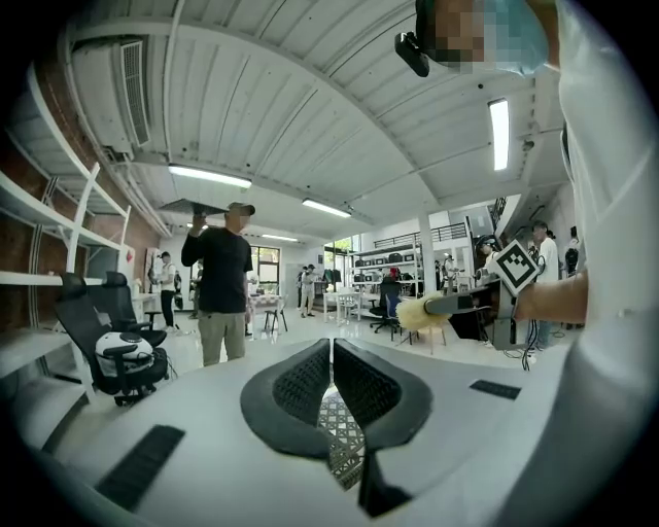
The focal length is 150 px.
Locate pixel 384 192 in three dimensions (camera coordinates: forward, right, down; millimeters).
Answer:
(2995, 1143, -1471)

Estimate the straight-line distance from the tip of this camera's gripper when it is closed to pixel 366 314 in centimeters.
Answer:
404.9

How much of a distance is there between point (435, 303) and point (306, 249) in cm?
609.7

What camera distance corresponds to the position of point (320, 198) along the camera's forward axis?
3.216m

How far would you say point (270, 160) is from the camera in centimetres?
203.3

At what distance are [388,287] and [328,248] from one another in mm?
3261

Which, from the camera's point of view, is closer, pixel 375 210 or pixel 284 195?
pixel 284 195

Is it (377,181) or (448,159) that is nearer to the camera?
(448,159)

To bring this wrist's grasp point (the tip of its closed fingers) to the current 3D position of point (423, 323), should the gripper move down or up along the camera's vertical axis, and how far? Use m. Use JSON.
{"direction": "down", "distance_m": 0.054}

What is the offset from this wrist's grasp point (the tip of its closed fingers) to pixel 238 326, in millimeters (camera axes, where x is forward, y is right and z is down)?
(869, -669, 409)

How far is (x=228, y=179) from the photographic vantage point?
1.820m

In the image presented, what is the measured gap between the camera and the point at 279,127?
1482 millimetres

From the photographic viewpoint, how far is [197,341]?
202.8 centimetres

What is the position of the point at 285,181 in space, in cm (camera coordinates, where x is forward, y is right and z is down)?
(259.9, -81.2, -149.5)

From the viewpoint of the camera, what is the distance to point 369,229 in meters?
4.692

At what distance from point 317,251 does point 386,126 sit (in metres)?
5.165

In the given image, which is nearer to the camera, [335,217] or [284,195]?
[284,195]

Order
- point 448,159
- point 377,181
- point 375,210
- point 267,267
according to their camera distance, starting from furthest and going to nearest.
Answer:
1. point 267,267
2. point 375,210
3. point 377,181
4. point 448,159

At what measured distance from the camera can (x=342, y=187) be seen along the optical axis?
2.866 m

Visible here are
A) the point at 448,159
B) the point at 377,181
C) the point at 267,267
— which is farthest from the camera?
the point at 267,267

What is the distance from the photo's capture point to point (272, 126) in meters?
1.450

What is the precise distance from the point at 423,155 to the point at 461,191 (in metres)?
1.675

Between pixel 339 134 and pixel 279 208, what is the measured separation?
2.363m

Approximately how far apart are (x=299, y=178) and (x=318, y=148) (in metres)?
0.772

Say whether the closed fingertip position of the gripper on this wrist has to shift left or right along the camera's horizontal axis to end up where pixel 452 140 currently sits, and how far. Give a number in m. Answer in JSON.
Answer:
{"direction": "right", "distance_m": 1.687}

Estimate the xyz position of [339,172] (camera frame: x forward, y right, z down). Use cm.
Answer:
(241.1, 15.7, -154.0)

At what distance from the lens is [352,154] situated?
2006mm
